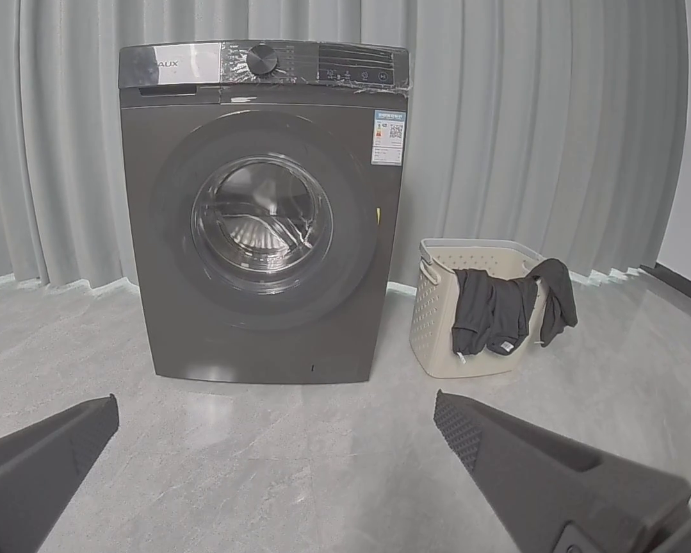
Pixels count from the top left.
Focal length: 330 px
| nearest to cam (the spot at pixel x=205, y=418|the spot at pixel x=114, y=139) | the spot at pixel x=205, y=418 |
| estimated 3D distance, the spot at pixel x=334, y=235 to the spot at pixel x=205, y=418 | 55 cm |
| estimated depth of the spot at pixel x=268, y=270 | 73 cm |
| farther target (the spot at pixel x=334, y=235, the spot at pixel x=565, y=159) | the spot at pixel x=565, y=159 |
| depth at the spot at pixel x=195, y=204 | 62 cm |
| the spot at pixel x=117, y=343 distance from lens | 91 cm |
